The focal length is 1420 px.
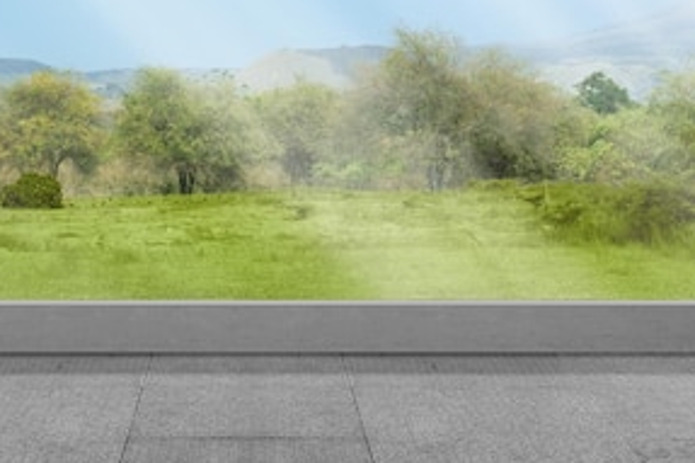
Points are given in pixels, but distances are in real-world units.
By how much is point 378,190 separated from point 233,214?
23.7 inches

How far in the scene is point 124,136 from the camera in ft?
18.9

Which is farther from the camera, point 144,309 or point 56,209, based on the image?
point 56,209

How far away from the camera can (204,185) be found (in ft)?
18.9

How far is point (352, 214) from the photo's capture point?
5835 mm

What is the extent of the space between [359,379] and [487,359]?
18.3 inches

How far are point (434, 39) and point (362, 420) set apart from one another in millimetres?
2566

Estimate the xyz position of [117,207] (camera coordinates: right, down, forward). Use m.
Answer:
(-0.95, -0.10, 5.84)

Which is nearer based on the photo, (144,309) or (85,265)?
(144,309)

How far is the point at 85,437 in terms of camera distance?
10.6ft

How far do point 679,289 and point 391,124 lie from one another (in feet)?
4.53

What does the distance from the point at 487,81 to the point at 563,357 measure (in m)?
1.76

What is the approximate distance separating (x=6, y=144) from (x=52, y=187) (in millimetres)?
262

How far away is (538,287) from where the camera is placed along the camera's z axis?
239 inches

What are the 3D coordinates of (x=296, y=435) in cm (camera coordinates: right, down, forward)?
(-12, 47, 330)

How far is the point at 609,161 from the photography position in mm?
5868

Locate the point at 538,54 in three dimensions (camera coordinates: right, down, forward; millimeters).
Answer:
(770, -715, 5759)

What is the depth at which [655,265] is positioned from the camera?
5.99m

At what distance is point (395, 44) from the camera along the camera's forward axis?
569 centimetres

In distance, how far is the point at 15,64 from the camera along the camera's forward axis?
5735mm
